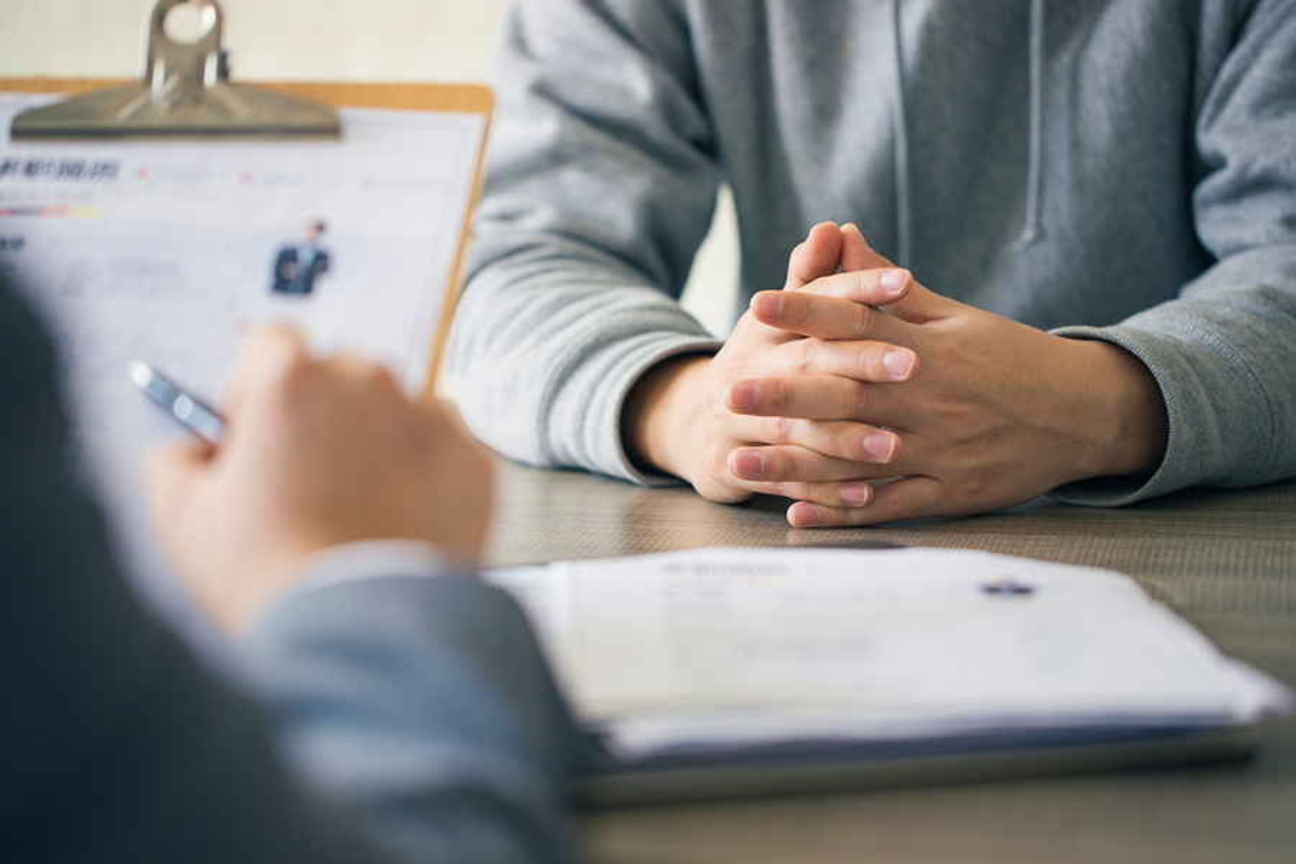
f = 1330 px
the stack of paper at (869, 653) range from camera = 42.8 centimeters
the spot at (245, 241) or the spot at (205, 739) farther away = the spot at (245, 241)
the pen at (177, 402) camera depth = 45.5 centimeters
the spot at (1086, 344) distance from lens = 67.6 centimeters
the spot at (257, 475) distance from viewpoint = 39.4 centimeters
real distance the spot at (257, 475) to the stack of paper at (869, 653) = 19.8 centimeters
